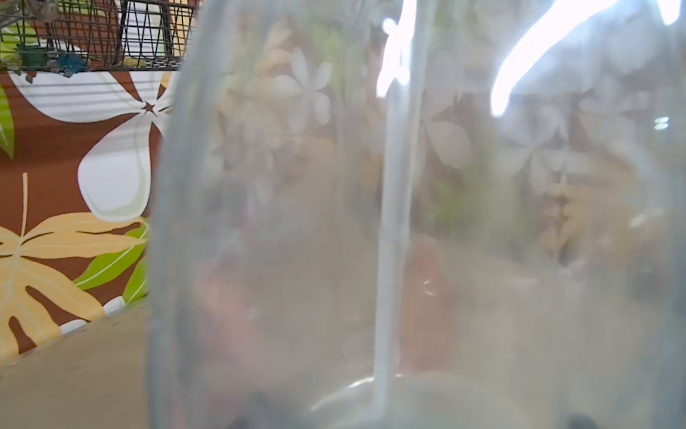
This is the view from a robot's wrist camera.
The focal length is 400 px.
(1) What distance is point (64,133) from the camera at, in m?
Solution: 0.498 m
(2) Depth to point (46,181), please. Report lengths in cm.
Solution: 49.6 cm
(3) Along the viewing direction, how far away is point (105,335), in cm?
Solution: 50.6 cm
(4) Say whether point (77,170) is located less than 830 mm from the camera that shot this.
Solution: yes
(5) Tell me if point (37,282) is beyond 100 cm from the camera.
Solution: no
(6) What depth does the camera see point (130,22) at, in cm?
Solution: 50.6 cm
